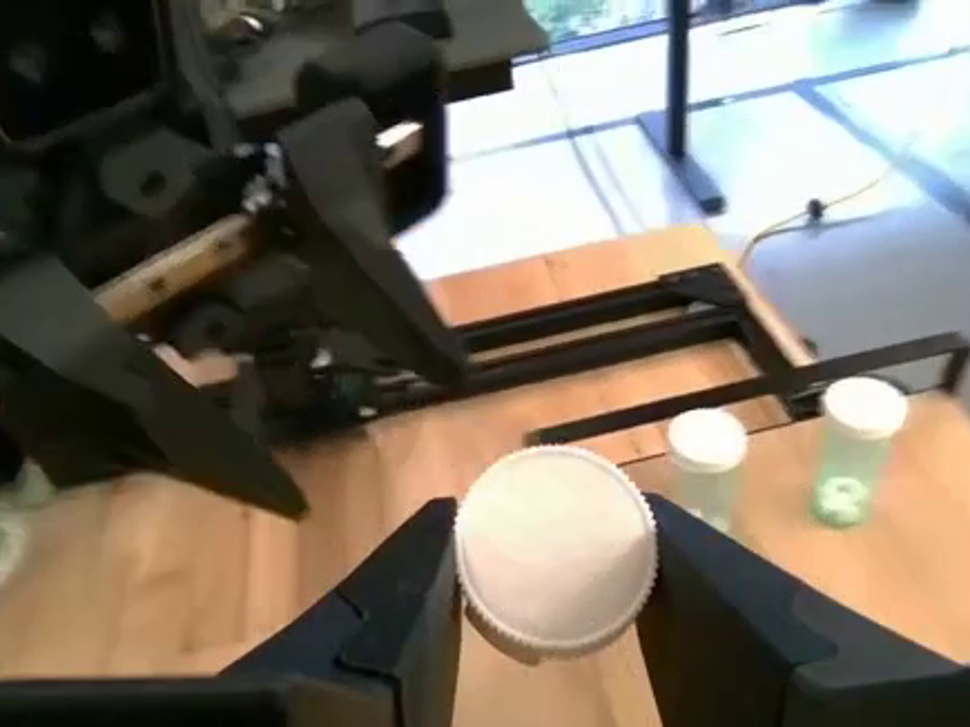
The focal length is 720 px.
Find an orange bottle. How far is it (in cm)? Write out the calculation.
Pixel: (554, 549)
Edges: (540, 446), (575, 655)
Span in the image = √((575 - 540)² + (655 - 446)²) = 212 px
Physical span ≈ 2.7 cm
Distance from the camera = focal length × physical span / span in the image = 720 × 2.7 / 212 = 9.2 cm
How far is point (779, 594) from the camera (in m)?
0.073
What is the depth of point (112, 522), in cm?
56.2
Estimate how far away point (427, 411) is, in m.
0.602
